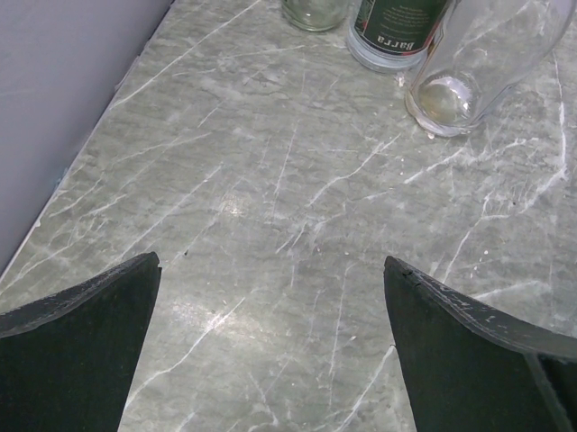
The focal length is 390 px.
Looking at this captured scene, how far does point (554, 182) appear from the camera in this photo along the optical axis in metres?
0.410

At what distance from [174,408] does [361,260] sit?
7.97 inches

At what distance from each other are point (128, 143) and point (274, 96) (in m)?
0.158

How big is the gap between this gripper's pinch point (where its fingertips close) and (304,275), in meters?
0.208

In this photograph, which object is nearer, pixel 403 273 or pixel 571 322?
pixel 403 273

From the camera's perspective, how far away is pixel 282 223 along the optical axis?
36.9 centimetres

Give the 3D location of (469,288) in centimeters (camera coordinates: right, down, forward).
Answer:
(16.8, 6.8, 36.1)

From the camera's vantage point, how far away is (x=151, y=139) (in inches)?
15.33

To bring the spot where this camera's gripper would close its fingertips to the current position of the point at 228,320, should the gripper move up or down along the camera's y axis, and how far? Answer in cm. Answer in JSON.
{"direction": "down", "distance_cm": 7.2}

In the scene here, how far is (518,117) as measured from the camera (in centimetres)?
43.6

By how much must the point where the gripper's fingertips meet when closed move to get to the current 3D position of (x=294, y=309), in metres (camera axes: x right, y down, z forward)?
(0.012, 0.064, 0.193)

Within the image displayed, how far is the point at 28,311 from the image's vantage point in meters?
0.088

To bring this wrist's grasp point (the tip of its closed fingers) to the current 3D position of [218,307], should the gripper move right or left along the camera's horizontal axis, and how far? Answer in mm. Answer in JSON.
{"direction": "left", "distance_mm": 54}

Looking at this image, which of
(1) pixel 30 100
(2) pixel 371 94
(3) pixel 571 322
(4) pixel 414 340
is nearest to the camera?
(4) pixel 414 340

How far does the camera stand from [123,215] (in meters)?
0.360

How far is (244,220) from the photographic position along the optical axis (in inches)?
14.46

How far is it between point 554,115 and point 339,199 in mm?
279

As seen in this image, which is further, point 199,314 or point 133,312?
point 199,314

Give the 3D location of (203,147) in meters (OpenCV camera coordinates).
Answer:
(-0.086, -0.069, 0.391)

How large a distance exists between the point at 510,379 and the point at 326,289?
28.8 centimetres

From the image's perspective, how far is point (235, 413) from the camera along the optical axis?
0.309 meters

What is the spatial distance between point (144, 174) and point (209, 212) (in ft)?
0.248

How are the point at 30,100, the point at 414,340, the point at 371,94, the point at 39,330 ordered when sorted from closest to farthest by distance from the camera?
the point at 39,330 < the point at 414,340 < the point at 30,100 < the point at 371,94

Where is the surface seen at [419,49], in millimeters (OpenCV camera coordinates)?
(138, -176, 408)

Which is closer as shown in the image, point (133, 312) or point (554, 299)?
point (133, 312)

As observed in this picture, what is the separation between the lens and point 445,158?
409 millimetres

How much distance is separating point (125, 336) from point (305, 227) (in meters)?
0.260
